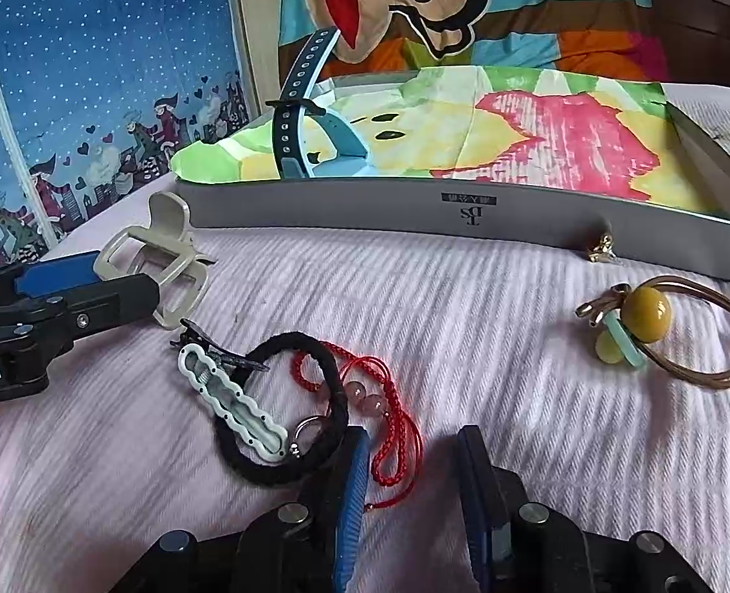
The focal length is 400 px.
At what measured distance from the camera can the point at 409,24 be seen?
1070 mm

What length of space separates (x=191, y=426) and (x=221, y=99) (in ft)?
3.71

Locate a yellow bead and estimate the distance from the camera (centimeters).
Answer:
[649, 316], 9.9 centimeters

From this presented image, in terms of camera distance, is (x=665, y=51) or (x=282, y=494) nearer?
(x=282, y=494)

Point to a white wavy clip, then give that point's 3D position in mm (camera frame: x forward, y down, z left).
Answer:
(231, 400), at (129, 35, 47)

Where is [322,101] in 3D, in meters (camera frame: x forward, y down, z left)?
(0.375, -0.202, 0.048)

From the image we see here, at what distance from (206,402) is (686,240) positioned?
0.21 metres

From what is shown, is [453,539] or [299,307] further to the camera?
[299,307]

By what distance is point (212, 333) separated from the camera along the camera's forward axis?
160 millimetres

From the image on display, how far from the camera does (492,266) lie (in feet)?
0.49

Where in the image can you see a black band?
(276,471)

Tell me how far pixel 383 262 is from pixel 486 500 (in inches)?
4.48

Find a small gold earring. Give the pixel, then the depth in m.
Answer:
[604,249], 0.141 m

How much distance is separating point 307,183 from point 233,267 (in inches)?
2.16

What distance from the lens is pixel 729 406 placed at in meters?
0.08

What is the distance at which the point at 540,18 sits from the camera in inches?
37.67

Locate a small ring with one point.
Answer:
(308, 429)

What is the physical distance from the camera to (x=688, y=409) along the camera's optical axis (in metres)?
0.09

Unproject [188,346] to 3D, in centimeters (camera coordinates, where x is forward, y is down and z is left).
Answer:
(14.2, 1.8, 6.9)

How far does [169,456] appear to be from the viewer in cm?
11.6

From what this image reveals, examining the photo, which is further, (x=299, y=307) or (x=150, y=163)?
(x=150, y=163)

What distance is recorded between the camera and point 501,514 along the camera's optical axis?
6.7 cm

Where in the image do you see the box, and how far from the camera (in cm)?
[404, 213], 17.9 cm
